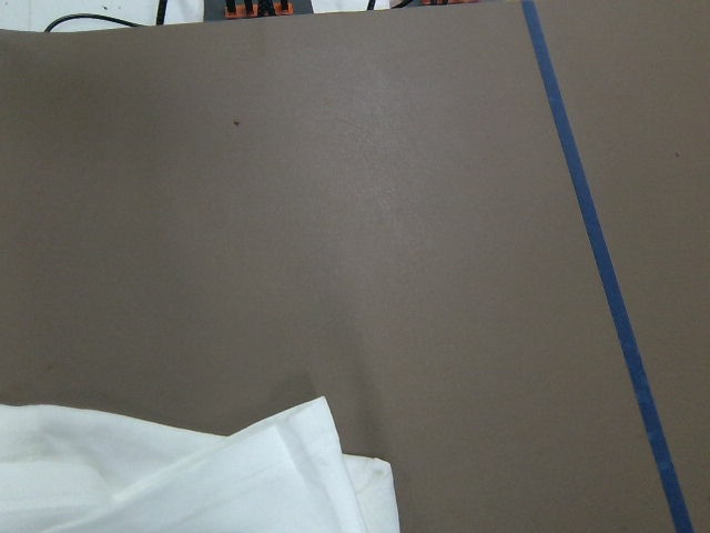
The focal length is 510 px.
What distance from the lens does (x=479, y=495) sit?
27.3 cm

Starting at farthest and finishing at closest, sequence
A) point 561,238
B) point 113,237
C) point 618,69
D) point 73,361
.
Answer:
point 618,69, point 561,238, point 113,237, point 73,361

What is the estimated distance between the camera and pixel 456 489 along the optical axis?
0.27m

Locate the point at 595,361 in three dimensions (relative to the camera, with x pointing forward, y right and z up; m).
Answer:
(0.301, 0.140, -0.057)

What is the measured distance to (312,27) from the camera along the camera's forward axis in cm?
35.5

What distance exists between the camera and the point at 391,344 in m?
0.29

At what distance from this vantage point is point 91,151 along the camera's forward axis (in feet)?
1.02

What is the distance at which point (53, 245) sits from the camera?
0.961ft

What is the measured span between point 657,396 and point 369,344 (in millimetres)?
171

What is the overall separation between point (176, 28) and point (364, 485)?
1.017 ft

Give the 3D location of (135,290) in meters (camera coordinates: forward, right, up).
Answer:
(0.290, -0.124, -0.014)

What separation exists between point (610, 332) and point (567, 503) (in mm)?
101

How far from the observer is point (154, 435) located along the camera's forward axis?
10.52 inches

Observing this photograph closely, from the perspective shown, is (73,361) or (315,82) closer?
(73,361)

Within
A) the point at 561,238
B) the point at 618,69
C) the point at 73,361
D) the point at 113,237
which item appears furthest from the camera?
the point at 618,69

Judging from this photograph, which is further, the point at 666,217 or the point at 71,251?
the point at 666,217

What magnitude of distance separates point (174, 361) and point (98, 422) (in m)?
0.05

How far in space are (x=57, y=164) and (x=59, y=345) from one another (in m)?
0.11

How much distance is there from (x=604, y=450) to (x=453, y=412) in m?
0.09

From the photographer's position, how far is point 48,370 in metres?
0.27

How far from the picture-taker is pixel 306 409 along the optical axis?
0.28m

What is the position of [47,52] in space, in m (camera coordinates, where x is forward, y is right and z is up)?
(0.330, -0.200, 0.137)

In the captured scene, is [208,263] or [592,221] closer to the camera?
[208,263]
